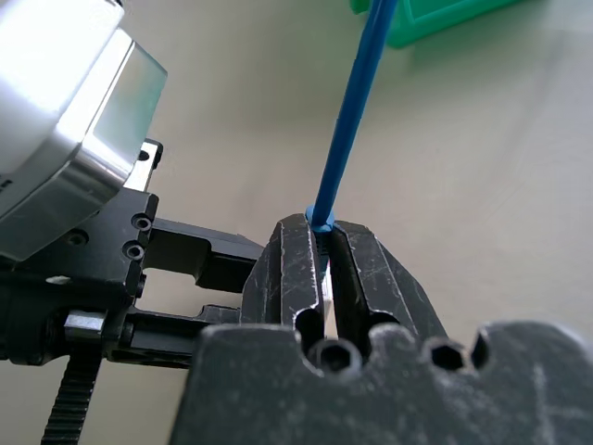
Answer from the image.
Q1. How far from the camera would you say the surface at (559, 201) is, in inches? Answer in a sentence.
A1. Seen from the camera, the surface at (559, 201) lies at a depth of 5.6 in.

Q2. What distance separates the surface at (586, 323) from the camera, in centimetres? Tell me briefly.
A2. The surface at (586, 323) is at a depth of 12.1 cm.

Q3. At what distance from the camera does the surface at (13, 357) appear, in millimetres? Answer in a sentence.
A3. The z-distance from the camera to the surface at (13, 357) is 94 mm.

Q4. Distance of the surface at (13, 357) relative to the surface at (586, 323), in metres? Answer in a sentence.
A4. The direct distance between the surface at (586, 323) and the surface at (13, 357) works out to 0.173 m.

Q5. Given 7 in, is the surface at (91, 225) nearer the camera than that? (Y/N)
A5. Y

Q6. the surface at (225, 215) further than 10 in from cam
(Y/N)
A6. N

